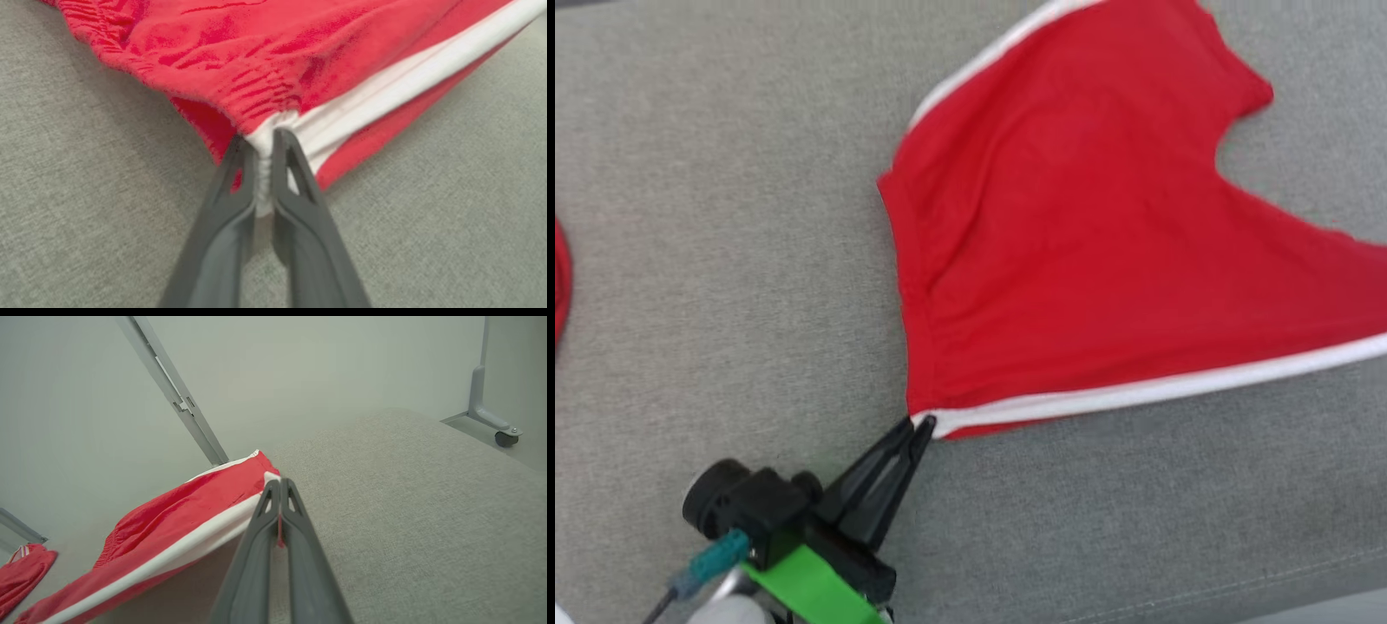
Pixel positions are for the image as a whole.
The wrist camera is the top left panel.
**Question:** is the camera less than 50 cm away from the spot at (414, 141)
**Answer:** yes

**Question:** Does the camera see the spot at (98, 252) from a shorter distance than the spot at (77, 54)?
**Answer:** yes

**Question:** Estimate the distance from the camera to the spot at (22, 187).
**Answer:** 13.0 cm

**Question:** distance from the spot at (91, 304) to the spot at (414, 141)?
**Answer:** 17.9 cm

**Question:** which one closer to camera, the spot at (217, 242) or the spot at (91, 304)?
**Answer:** the spot at (217, 242)

